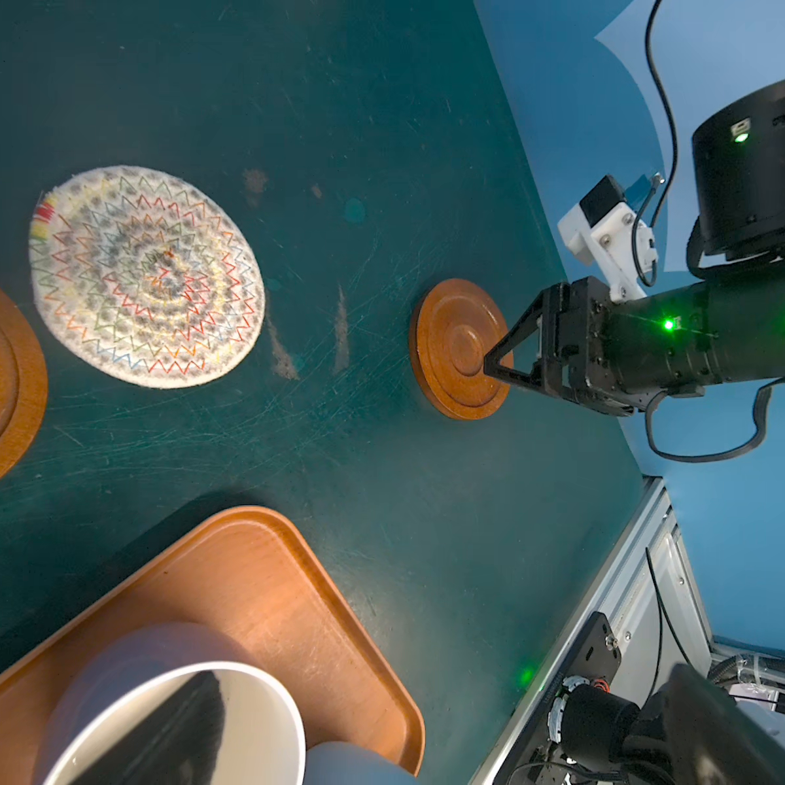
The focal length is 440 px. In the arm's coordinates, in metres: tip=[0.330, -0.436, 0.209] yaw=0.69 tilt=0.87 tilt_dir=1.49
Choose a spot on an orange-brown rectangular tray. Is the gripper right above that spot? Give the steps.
Orange-brown rectangular tray: at (240, 579)
Spot straight below the gripper: (214, 566)
Gap right in the picture ≈ 0.014 m
Gap up in the picture ≈ -0.009 m
Picture right, in the arm's axes = (cos(yaw), sin(yaw)) = (cos(0.69), sin(0.69)) = (0.771, 0.637)
Picture up, in the arm's axes = (-sin(yaw), cos(yaw)) = (-0.637, 0.771)
Move = gap right × picture right + gap up × picture up = 0.014 × (0.771, 0.637) + (-0.009) × (-0.637, 0.771) = (0.017, 0.002) m
Target = tip + move = (0.330, -0.436) + (0.017, 0.002) = (0.347, -0.434) m
Distance to move = √(0.017² + 0.002²) = 0.017 m
Lined up (within 0.02 m)? 0.017 < 0.02, so yes
